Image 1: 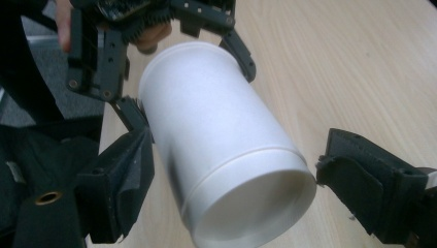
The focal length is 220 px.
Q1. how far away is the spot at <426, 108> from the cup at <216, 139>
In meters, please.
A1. ~0.333m

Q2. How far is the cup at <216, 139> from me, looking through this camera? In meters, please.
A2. ~0.104m

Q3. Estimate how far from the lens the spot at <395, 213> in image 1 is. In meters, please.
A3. ~0.063m

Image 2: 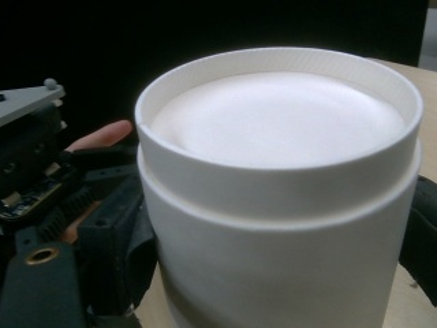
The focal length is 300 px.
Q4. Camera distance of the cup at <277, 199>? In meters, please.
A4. ~0.049m

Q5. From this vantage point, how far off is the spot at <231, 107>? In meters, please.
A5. ~0.079m

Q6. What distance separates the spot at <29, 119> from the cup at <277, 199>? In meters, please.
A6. ~0.178m

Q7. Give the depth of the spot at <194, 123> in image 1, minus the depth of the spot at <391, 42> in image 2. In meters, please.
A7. -0.932m

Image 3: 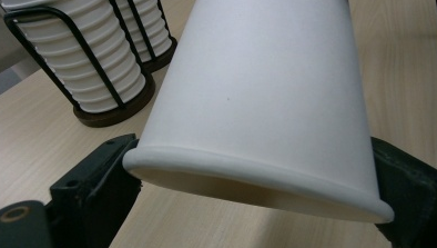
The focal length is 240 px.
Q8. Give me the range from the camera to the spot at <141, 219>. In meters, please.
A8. ~0.188m

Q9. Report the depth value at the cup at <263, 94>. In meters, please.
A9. ~0.057m

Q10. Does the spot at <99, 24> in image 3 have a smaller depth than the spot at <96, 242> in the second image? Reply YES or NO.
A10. NO

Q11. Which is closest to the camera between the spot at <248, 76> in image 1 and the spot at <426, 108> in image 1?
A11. the spot at <248, 76> in image 1

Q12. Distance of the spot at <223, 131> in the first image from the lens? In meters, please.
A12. ~0.106m

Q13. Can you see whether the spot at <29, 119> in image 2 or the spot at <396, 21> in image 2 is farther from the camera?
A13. the spot at <396, 21> in image 2

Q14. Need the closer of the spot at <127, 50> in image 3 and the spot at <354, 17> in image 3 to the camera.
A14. the spot at <127, 50> in image 3

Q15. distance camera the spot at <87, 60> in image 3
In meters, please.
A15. ~0.232m

